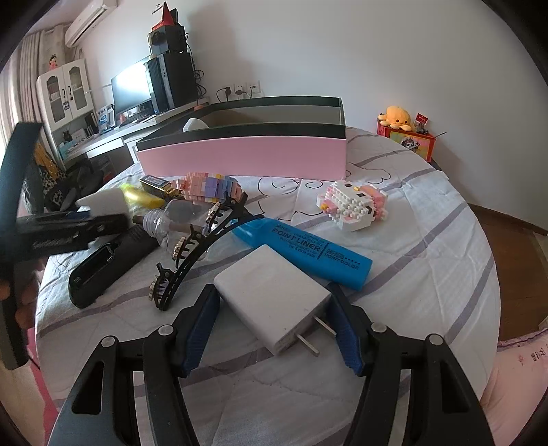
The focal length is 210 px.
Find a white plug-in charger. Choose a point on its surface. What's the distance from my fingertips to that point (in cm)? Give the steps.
Where the fingertips would meet: pixel (271, 293), depth ≈ 12.9 cm
White plug-in charger: pixel (267, 291), depth ≈ 9.7 cm
Forward = object depth - fingertip depth = 9.7 - 12.9 = -3.2 cm
Right of the fingertips ≈ -0.2 cm
Down from the fingertips ≈ -1.0 cm
Distance = √(forward² + right² + down²) = √((-3.2)² + (-0.2)² + (-1.0)²) = 3.4 cm
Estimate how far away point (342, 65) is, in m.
0.847
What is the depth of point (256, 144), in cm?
19.9
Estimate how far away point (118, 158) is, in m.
1.733
